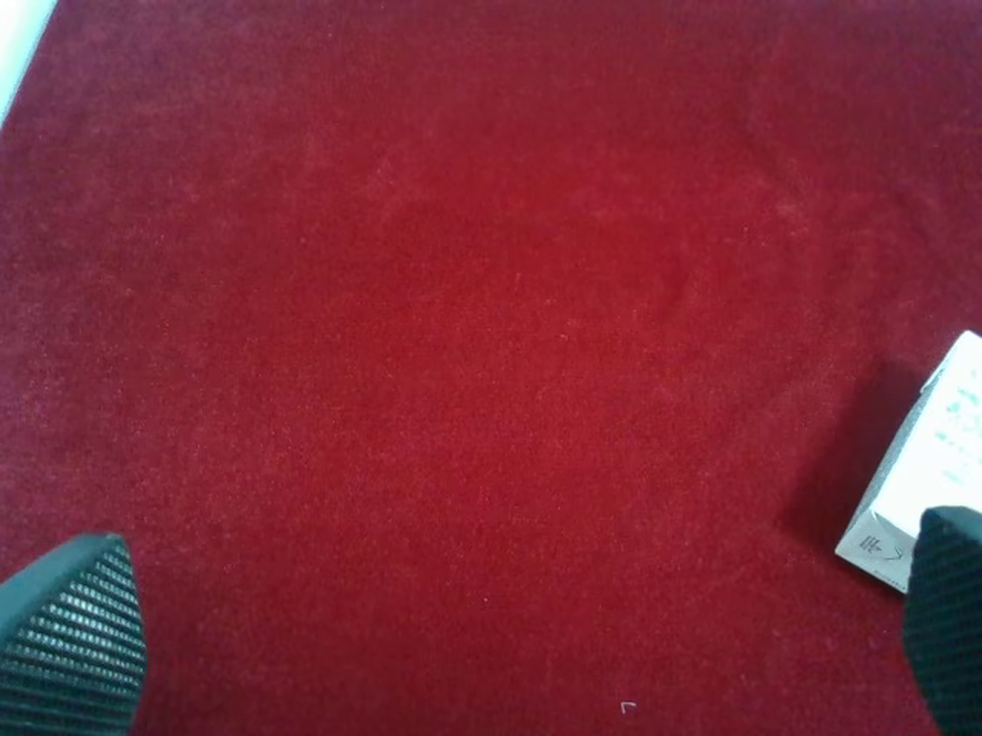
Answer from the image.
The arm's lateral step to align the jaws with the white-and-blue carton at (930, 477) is 16.8 centimetres to the right.
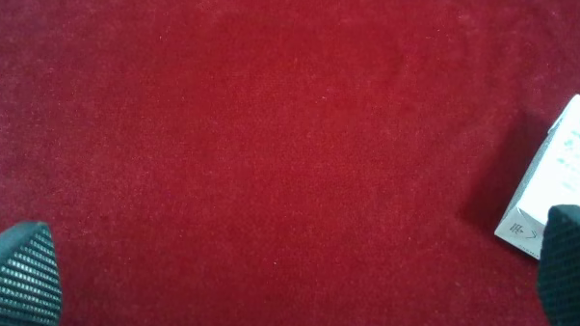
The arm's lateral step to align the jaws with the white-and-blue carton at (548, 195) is 16.2 centimetres to the right.
